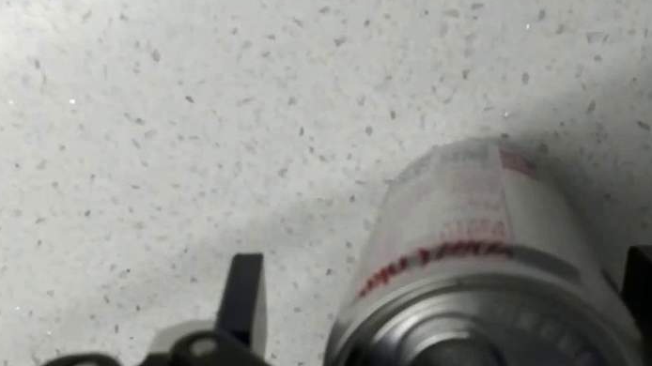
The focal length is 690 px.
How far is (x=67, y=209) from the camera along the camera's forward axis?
22.4 centimetres

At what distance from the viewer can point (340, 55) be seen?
0.199 meters

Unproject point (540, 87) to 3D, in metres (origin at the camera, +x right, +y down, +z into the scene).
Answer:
(0.059, -0.026, 0.191)

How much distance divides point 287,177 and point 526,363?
0.112m

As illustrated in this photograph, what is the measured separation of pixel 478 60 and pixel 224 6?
75mm

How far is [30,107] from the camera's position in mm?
220

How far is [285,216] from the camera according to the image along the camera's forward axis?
0.211 meters

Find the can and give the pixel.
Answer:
(459, 236)

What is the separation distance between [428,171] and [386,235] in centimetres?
3.2

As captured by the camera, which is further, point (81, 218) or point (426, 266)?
point (81, 218)

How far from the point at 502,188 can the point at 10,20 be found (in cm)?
16.0

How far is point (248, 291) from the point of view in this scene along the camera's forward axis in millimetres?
137

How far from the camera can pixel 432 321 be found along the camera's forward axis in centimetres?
11.2

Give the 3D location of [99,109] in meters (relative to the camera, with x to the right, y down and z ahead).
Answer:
(-0.071, -0.023, 0.216)

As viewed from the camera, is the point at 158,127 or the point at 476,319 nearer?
the point at 476,319

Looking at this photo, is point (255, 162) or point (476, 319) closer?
point (476, 319)

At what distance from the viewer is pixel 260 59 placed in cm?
20.3

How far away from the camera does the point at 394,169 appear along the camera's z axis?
0.202 m
